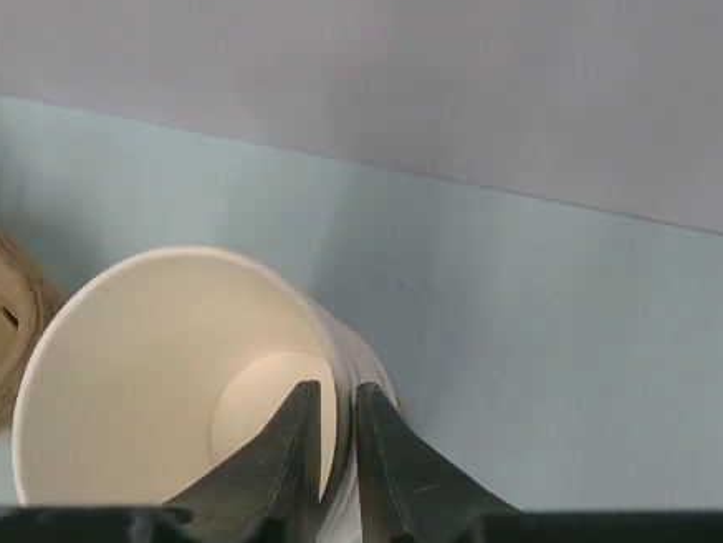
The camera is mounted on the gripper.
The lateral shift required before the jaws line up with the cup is 4.7 centimeters to the left.
